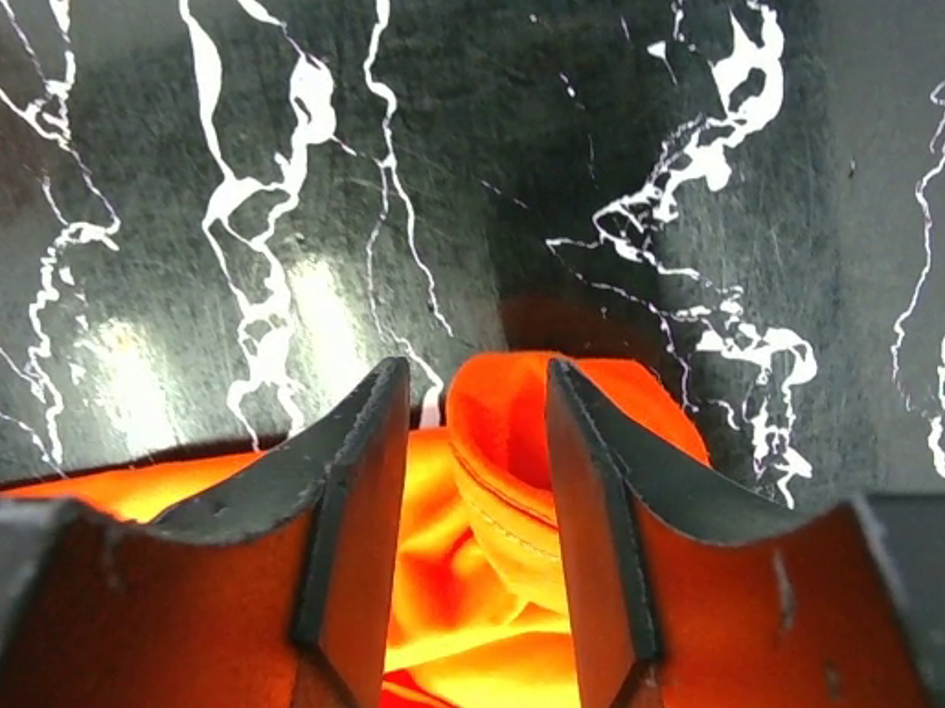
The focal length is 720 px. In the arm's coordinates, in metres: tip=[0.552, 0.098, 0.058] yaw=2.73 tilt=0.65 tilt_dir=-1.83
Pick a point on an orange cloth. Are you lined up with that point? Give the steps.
Orange cloth: at (480, 640)
Where the gripper would land, going straight down: (494, 317)
Gap right in the picture: about -0.003 m
Gap up in the picture: about -0.084 m
Picture right, in the arm's axes = (cos(yaw), sin(yaw)) = (cos(2.73), sin(2.73)) = (-0.916, 0.400)
Picture up, in the arm's axes = (-sin(yaw), cos(yaw)) = (-0.400, -0.916)
Move = gap right * picture right + gap up * picture up = -0.003 * (-0.916, 0.400) + (-0.084) * (-0.400, -0.916) = (0.036, 0.076) m
Target = tip + move = (0.552, 0.098) + (0.036, 0.076) = (0.588, 0.174) m
Length of the move = sqrt(0.036^2 + 0.076^2) = 0.084 m
Lined up (within 0.02 m)? 0.084 >= 0.02, so no
